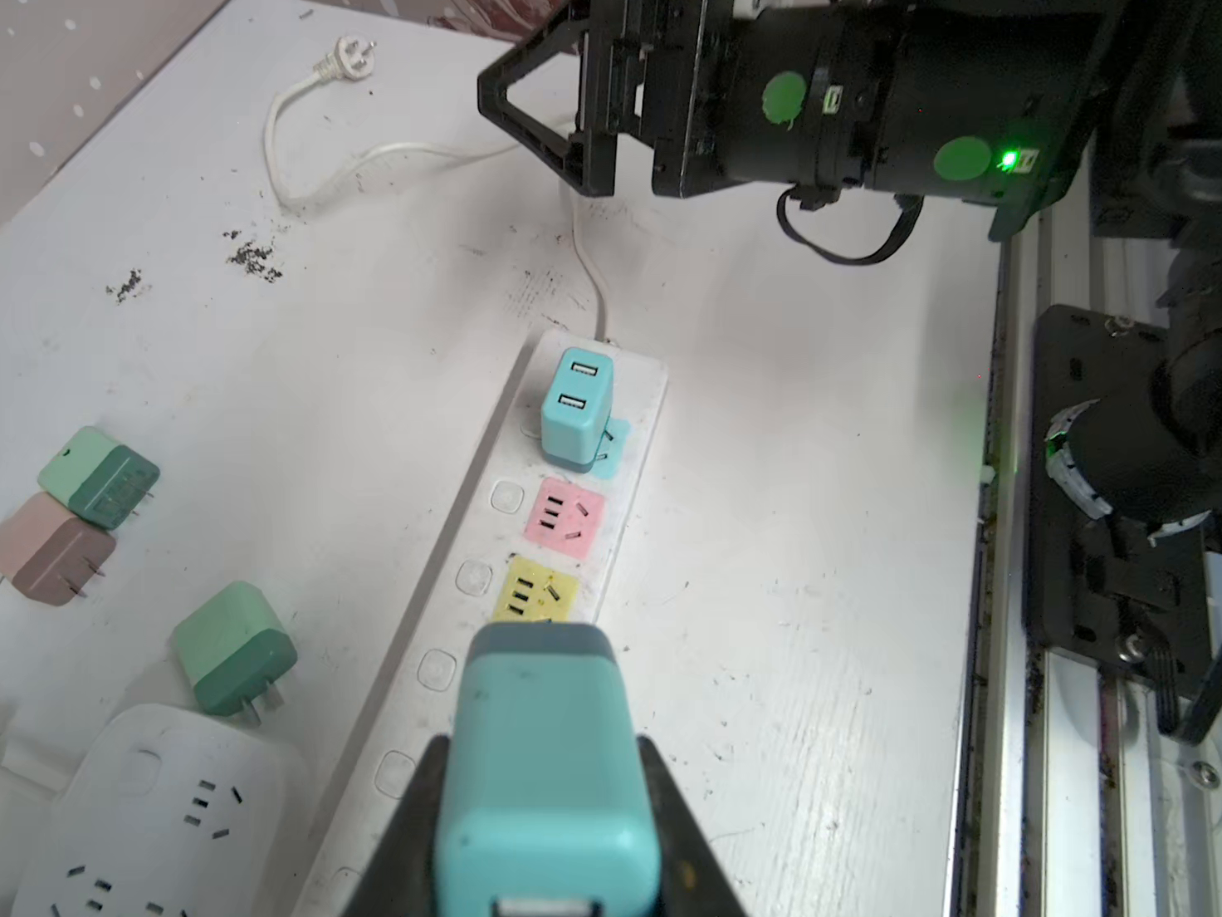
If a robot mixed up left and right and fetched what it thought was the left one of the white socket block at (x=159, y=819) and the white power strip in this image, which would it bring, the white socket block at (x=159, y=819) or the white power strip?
the white power strip

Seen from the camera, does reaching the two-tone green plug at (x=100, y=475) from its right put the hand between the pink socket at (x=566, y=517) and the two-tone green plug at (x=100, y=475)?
yes

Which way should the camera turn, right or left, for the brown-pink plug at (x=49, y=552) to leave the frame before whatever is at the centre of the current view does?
right

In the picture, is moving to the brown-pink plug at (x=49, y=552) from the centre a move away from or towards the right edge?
away from

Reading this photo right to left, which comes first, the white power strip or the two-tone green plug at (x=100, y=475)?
the white power strip

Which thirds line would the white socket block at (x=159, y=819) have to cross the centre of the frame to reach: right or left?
right

